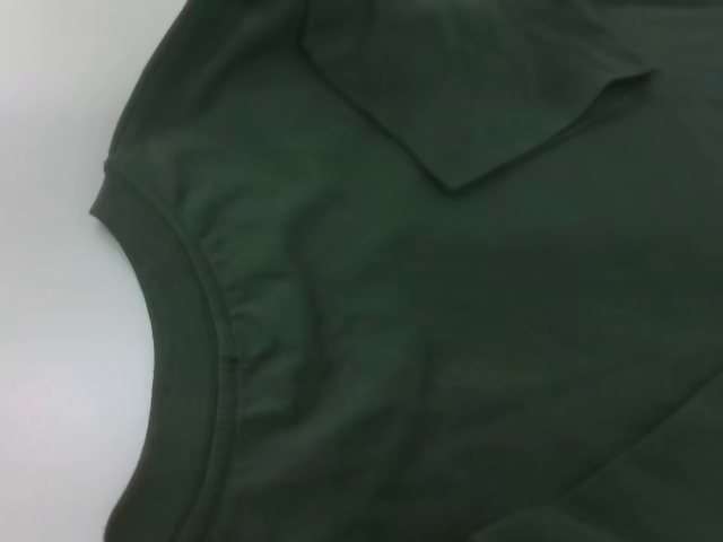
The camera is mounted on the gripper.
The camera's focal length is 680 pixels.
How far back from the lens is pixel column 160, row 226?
28.9 cm.

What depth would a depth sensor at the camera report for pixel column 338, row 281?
28.6 cm.

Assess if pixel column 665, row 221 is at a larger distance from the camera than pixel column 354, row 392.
Yes.

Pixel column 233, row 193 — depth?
30.7 cm.

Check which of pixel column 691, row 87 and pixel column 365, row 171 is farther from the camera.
Pixel column 691, row 87.

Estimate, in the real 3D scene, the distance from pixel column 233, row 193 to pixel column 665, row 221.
21.3 cm.

